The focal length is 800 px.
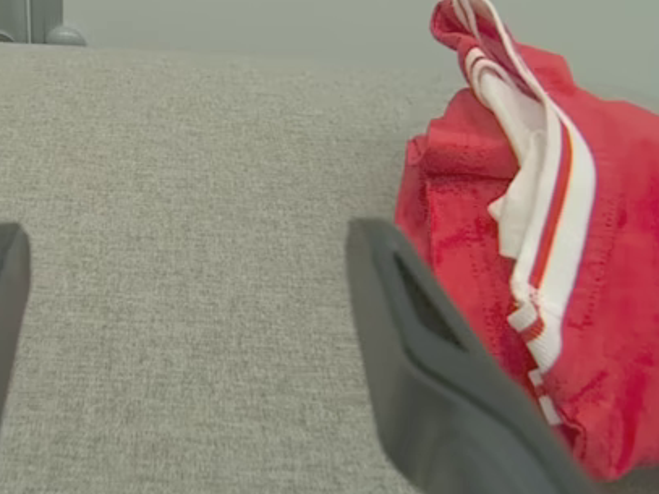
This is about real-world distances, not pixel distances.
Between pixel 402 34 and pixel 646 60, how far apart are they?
24.1 cm

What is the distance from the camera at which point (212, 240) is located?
0.289m

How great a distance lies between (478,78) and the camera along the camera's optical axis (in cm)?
29.6

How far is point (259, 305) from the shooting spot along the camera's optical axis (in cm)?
27.0

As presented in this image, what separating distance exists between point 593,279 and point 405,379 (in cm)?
16.6

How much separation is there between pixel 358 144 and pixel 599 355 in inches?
6.31

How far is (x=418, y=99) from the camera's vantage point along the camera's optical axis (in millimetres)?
410

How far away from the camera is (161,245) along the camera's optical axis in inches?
11.08

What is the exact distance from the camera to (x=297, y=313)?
0.271 m

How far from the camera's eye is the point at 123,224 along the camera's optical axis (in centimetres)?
28.6

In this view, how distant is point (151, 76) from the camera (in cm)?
38.4

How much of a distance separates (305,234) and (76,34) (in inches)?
18.78

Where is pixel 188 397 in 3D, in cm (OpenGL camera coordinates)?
(-4.1, -4.4, -23.5)

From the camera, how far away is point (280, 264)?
28.8cm

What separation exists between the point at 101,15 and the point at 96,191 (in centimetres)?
44.2

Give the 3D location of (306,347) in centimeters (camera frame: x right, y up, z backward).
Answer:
(-0.8, -3.2, -26.1)

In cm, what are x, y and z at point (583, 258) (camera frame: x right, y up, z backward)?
(7.0, -0.3, -24.6)
